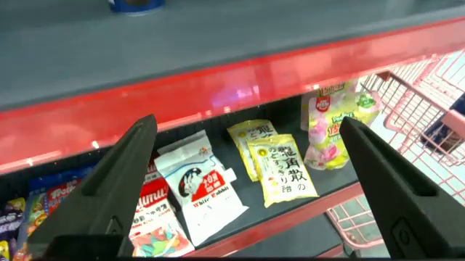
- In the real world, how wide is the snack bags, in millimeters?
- around 124 mm
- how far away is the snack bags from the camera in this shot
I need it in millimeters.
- around 591 mm
